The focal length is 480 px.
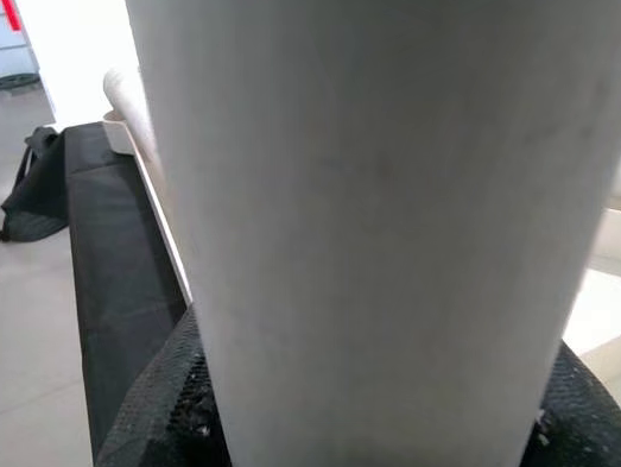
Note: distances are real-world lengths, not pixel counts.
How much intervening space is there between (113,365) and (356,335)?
27.0 centimetres

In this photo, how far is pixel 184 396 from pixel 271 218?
29 mm

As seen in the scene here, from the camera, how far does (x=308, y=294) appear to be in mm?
53

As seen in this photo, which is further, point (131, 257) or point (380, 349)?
point (131, 257)

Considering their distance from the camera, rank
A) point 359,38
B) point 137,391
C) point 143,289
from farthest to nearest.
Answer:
point 143,289 → point 137,391 → point 359,38

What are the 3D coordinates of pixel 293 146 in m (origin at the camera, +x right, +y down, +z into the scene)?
(-0.002, -0.008, 0.047)

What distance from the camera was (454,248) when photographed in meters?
0.049

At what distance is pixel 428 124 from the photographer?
44 mm

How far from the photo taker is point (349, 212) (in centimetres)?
4.8

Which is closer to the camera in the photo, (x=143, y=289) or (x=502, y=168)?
(x=502, y=168)

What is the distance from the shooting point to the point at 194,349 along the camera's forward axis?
70 millimetres

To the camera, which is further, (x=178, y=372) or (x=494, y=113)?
(x=178, y=372)

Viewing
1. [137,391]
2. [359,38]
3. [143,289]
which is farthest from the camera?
[143,289]

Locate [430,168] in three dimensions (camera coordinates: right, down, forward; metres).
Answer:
(0.011, -0.006, 0.045)

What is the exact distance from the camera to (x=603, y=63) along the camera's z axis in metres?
0.043

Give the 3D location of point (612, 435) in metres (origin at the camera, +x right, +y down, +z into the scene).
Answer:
(0.038, 0.026, 0.061)

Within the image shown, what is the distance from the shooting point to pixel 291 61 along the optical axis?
4.4 cm

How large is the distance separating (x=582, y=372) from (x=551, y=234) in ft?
0.096

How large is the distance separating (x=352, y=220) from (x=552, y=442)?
0.041 m

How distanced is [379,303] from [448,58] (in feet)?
0.084

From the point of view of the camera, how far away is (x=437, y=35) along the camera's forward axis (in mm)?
41

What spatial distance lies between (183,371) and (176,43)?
1.69 inches

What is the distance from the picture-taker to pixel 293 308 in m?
0.054
